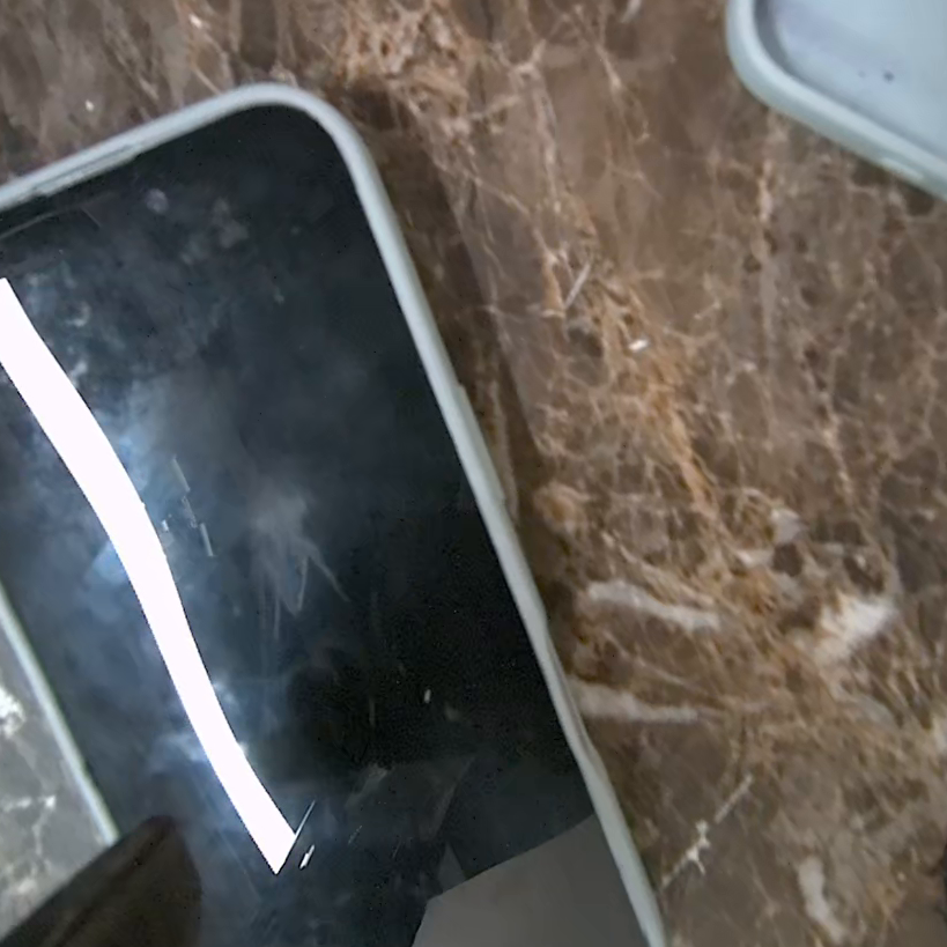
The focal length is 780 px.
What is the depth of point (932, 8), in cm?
12.1
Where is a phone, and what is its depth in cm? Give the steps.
Position in the image: (160, 341)
Edge pixels: (55, 724), (512, 526)
Span in the image = √((512 - 55)² + (724 - 526)²) = 498 px
Real span ≈ 7.5 cm
Depth = focal length × real span / span in the image = 780 × 7.5 / 498 = 11.7 cm
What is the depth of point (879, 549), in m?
0.131
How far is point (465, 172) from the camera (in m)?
0.123
